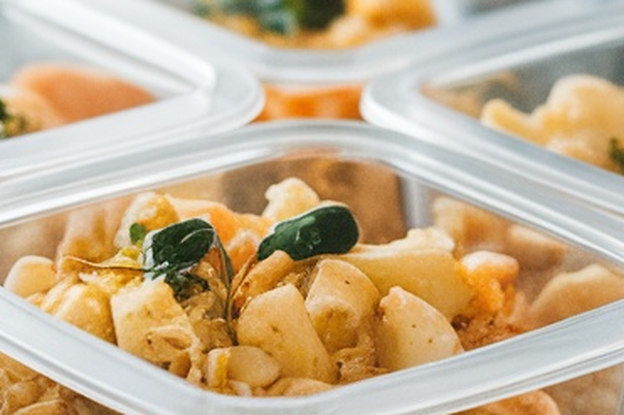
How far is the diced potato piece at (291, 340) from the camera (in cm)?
60.5
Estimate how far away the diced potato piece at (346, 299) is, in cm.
62.0
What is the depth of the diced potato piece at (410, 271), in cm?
64.1
